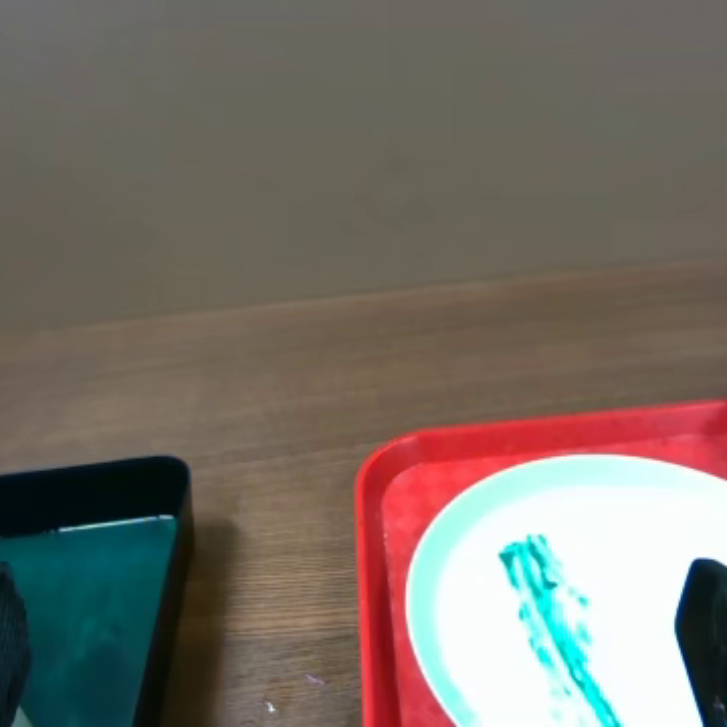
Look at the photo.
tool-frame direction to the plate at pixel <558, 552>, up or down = down
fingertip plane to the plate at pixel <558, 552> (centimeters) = 17
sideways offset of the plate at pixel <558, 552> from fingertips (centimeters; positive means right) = 10
